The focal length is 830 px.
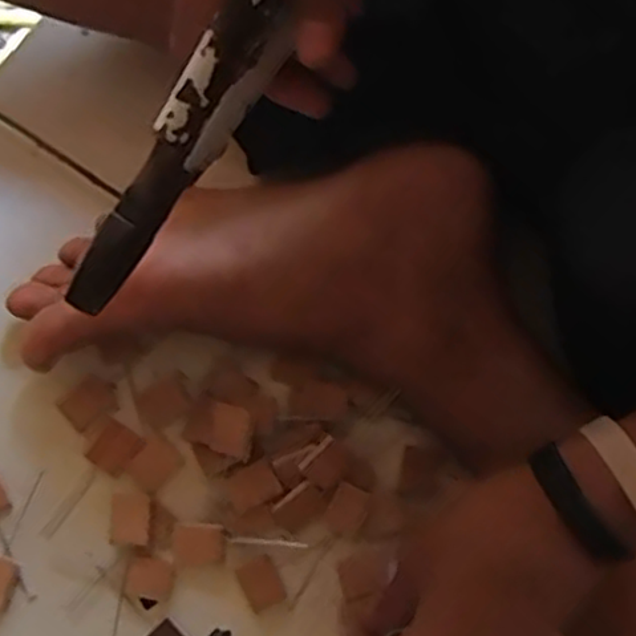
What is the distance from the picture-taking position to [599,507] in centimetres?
31.3

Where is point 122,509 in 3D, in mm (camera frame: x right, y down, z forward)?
(-95, 93, 404)

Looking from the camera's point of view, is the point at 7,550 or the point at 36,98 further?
the point at 36,98

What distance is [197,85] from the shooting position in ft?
0.998

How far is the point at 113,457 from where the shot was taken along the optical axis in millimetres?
418

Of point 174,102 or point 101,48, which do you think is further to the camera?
point 101,48

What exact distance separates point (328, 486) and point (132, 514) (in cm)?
9.7

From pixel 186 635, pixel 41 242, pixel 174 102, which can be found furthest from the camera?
pixel 41 242

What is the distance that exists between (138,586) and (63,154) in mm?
233

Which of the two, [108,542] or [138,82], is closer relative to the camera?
[108,542]

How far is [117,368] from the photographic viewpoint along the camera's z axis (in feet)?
1.411

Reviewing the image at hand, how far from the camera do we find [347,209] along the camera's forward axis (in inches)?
15.58

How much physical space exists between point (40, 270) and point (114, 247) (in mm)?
140

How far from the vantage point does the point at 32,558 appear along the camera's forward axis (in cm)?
40.4

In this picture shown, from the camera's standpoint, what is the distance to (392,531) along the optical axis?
411mm

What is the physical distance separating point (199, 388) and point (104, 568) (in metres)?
0.101

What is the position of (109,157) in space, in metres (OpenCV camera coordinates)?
(-0.113, -0.086, 0.465)

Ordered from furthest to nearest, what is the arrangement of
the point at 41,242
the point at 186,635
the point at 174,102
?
the point at 41,242 > the point at 186,635 > the point at 174,102

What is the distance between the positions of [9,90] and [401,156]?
0.760ft

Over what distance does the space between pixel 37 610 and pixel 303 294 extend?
0.653 ft

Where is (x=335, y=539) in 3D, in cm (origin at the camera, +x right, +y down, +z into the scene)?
(0.9, 11.2, 41.3)

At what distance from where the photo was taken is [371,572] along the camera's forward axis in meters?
0.403

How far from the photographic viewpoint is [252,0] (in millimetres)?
300
